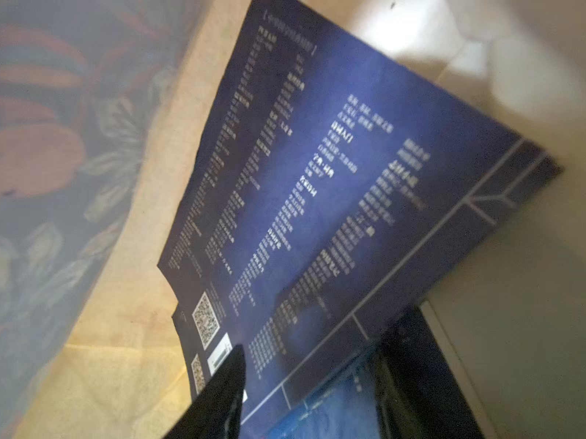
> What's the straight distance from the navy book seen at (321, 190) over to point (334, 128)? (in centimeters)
2.3 cm.
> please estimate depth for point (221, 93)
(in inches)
6.1 in.
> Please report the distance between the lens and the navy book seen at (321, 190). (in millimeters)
100 mm.
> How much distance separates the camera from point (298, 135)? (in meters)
0.109 m.
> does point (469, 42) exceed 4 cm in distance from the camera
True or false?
True.
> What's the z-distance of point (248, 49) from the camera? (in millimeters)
134 mm.
